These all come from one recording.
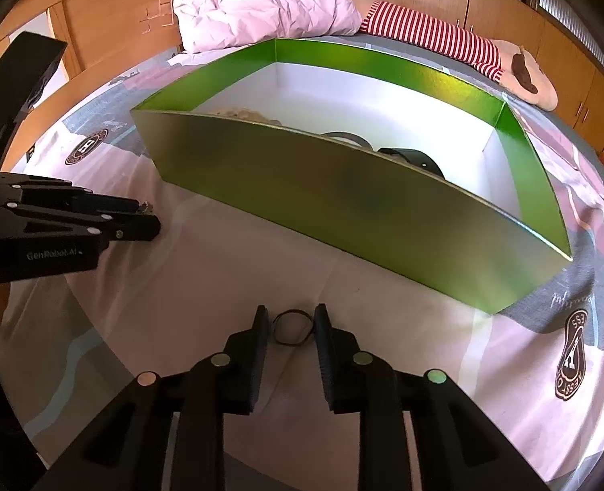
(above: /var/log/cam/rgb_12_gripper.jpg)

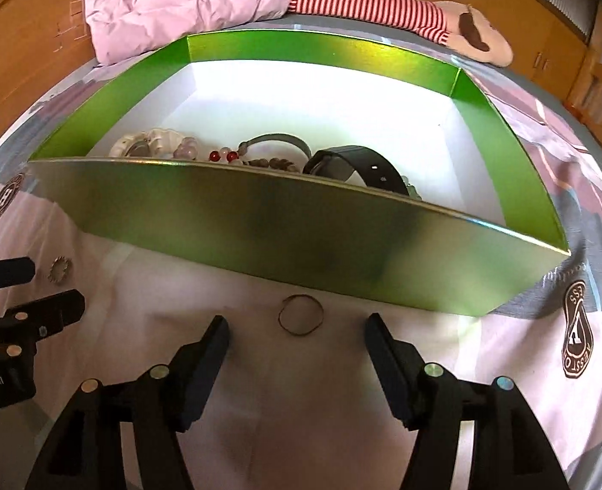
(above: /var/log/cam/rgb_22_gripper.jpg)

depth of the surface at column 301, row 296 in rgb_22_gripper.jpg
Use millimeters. 126
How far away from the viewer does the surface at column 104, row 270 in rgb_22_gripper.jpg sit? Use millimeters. 126
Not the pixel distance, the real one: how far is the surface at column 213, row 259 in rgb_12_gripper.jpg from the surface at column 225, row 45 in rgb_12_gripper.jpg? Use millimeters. 599
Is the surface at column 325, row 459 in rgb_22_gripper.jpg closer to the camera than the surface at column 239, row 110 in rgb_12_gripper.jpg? Yes.
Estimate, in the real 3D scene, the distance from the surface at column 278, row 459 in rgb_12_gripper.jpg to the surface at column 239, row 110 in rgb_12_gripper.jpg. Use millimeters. 235
